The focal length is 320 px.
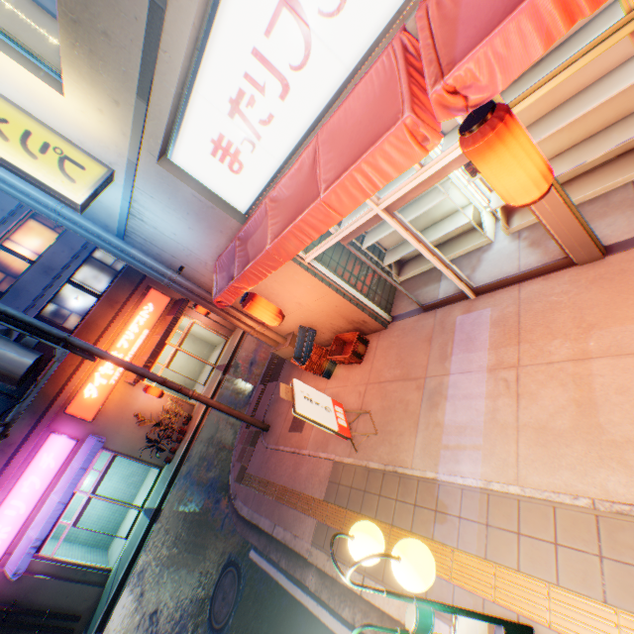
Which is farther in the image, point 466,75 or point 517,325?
point 517,325

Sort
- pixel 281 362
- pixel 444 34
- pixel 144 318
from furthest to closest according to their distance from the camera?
pixel 144 318, pixel 281 362, pixel 444 34

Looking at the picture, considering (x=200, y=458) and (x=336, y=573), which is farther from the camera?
(x=200, y=458)

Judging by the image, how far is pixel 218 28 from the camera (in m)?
3.43

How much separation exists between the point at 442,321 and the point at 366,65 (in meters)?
4.17

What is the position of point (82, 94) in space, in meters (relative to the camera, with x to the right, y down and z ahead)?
(-3.26, -3.10, 4.41)

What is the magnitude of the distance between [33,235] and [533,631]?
70.1 feet

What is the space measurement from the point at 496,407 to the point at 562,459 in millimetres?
933

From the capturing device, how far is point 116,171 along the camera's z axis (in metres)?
5.55

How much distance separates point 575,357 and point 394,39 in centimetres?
394

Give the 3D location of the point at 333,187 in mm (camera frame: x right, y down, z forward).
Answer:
(168, -1326, 3252)

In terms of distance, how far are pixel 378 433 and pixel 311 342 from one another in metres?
2.89

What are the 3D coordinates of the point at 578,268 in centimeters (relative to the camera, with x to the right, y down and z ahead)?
(361, -66, 438)

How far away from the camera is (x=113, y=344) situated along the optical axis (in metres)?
15.8

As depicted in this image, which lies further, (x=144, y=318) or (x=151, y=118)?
(x=144, y=318)

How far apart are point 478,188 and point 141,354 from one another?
55.8ft

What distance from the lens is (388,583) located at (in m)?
4.18

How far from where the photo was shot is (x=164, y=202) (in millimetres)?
5844

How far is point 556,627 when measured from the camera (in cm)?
282

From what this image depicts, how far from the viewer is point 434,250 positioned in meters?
5.23

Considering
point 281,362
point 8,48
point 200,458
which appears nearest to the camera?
point 8,48

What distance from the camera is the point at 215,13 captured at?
10.9ft

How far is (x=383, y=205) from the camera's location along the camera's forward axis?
4586mm
